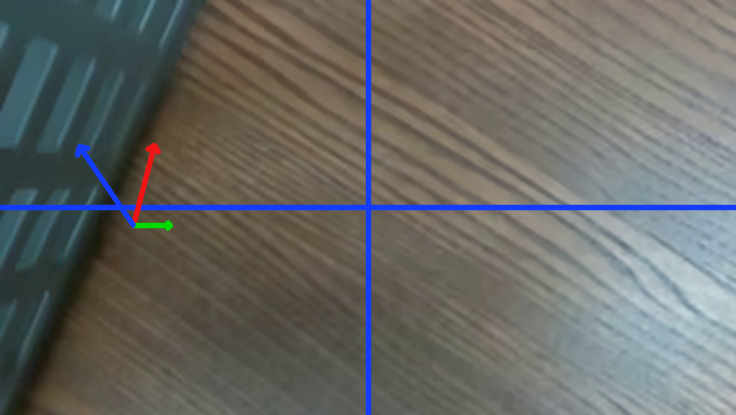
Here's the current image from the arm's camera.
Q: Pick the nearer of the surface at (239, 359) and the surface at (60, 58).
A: The surface at (60, 58).
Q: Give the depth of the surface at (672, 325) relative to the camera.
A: 28.5 cm.
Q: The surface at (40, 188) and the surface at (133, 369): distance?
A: 10.7 cm.
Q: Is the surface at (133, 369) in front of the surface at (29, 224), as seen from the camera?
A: No.
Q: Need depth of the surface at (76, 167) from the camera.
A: 24.7 cm.
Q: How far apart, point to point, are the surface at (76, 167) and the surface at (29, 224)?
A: 2.3 cm.
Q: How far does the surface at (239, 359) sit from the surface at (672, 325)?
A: 15.5 cm.
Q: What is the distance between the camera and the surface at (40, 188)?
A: 22.9 cm.
